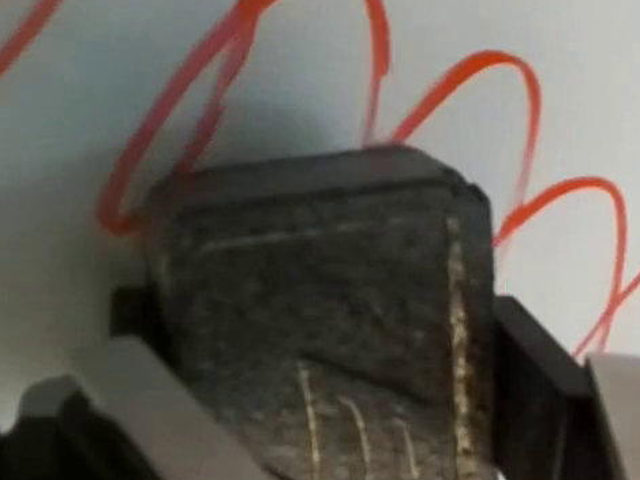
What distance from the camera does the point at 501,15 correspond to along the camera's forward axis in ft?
0.696

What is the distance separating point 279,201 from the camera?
5.58 inches

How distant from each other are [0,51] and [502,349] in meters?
0.087

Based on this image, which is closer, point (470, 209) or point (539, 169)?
point (470, 209)

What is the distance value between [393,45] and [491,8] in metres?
0.026

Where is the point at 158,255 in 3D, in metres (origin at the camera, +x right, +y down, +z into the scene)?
(-0.023, 0.002, 0.140)

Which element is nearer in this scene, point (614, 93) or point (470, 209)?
point (470, 209)

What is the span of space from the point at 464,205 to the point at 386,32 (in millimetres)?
60

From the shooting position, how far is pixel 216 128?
176mm

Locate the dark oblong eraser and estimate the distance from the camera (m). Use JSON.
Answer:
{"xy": [321, 312], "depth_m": 0.142}

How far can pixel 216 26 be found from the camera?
0.562 feet

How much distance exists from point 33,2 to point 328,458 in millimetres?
82

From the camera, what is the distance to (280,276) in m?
0.140

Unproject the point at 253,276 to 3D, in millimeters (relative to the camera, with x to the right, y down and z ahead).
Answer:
(-9, 5, 139)

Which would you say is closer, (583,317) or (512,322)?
(512,322)

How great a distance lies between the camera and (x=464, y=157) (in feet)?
0.704

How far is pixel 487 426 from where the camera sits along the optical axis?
5.88 inches

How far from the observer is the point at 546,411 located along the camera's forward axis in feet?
0.446
